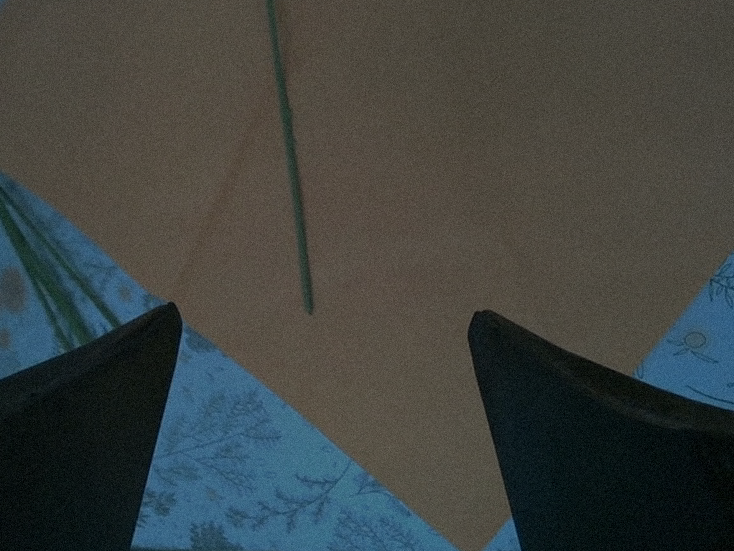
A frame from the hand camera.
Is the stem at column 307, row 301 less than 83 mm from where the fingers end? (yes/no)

no

